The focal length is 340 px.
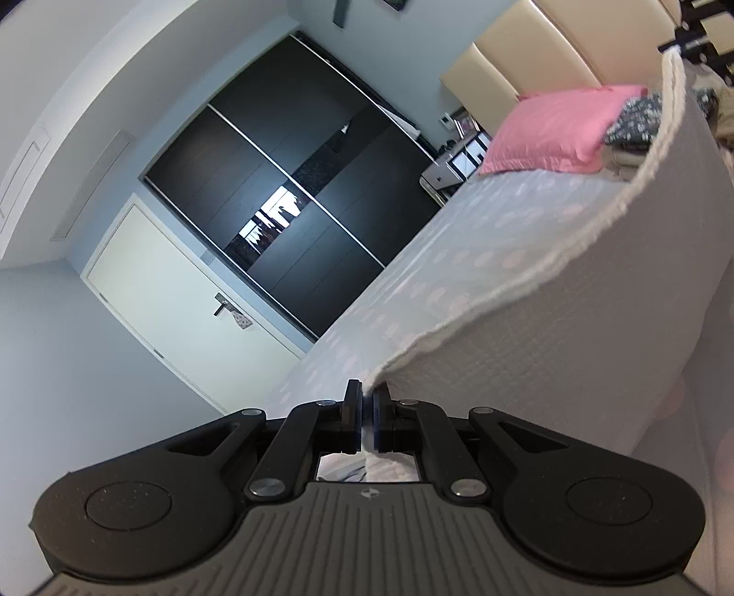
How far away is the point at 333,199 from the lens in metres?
2.47

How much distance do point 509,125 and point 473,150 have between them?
665mm

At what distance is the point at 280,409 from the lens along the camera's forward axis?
4.468ft

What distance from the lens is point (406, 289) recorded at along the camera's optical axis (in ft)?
4.12

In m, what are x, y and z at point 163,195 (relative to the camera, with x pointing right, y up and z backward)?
(-1.595, 0.868, -2.217)

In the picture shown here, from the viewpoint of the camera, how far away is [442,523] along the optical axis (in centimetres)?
5.1

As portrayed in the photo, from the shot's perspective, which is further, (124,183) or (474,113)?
(124,183)

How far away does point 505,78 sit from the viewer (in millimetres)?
1238

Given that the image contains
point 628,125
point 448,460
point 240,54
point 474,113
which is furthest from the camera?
point 240,54

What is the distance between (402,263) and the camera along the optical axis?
4.994 feet

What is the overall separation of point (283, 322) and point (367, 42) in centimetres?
214.1

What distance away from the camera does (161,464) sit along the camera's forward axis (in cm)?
6.0

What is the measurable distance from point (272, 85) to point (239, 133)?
0.48 meters

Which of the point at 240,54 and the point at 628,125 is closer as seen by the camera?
the point at 628,125

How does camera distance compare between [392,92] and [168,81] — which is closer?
[168,81]

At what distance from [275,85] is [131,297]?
2.03m

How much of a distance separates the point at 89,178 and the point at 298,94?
1.73m

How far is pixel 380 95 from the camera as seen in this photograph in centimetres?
237.6

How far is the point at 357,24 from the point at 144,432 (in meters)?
2.92

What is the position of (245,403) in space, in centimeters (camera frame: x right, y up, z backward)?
(-100.3, -77.7, -258.0)

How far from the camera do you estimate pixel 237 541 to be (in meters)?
0.04

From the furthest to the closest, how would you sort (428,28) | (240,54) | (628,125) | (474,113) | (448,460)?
(240,54) > (474,113) > (428,28) > (628,125) > (448,460)

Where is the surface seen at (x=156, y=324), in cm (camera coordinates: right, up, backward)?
(-168.1, -13.9, -233.7)
